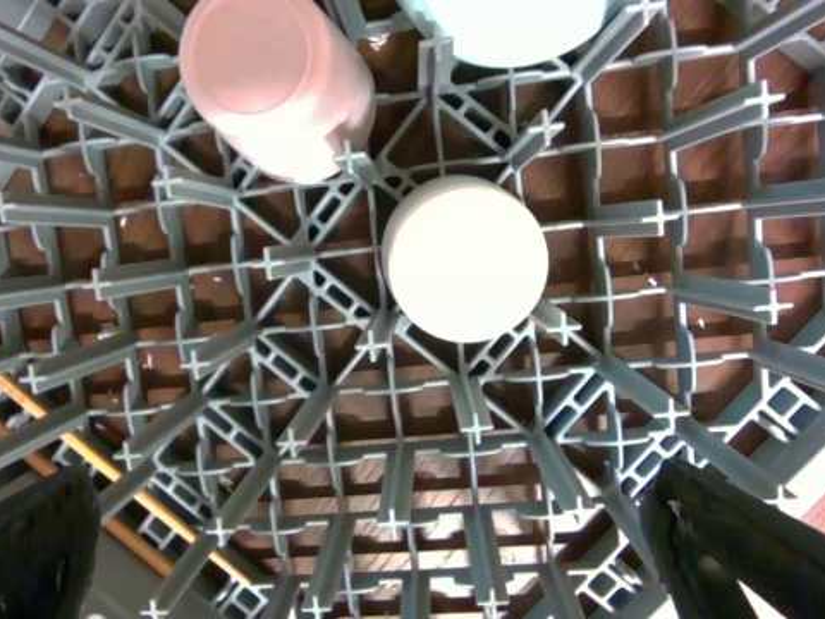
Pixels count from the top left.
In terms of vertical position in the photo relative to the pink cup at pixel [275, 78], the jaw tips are further down.
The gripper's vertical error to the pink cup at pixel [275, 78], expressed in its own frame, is 2.5 in up.
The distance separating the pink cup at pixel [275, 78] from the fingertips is 6.1 in.
